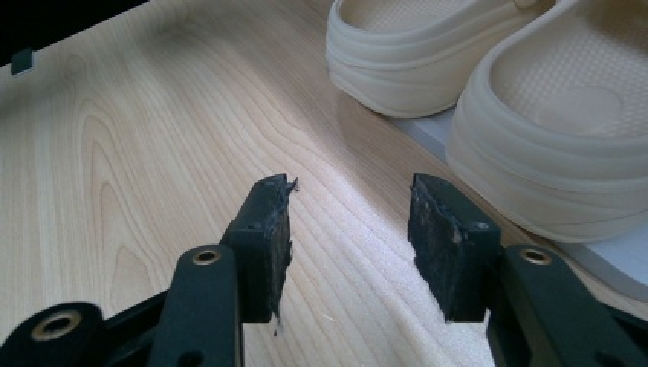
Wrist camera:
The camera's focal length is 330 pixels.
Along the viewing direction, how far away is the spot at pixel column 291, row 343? ~5.7 in
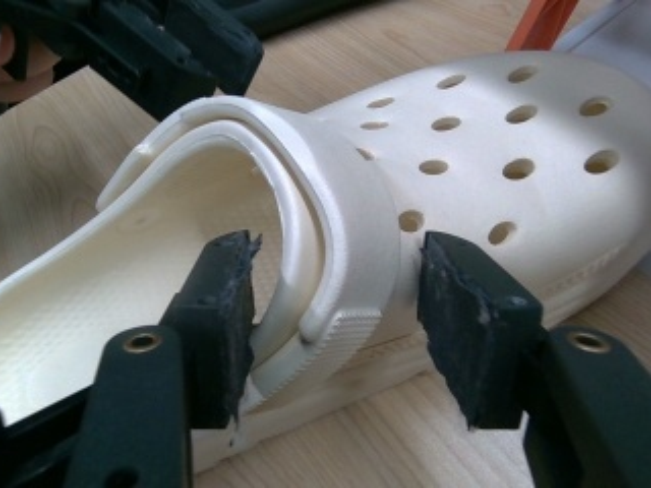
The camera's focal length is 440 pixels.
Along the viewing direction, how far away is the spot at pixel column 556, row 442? ~2.7 in
